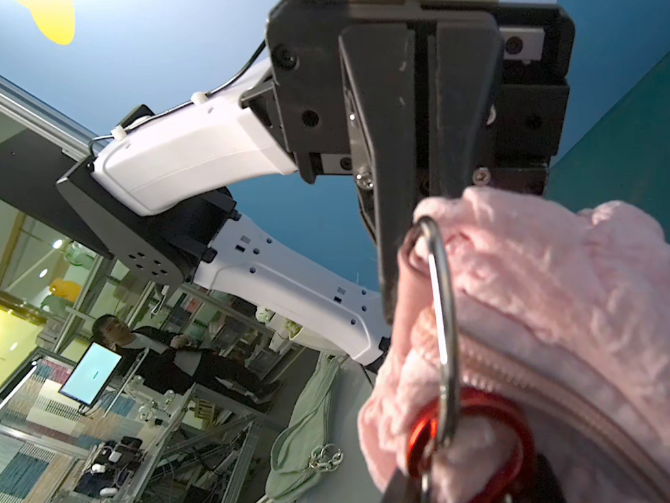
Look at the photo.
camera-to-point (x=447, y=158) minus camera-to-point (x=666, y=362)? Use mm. 45 millimeters
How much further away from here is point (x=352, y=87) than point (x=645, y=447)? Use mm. 58 millimeters
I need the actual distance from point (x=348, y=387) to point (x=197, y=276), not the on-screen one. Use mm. 557 millimeters
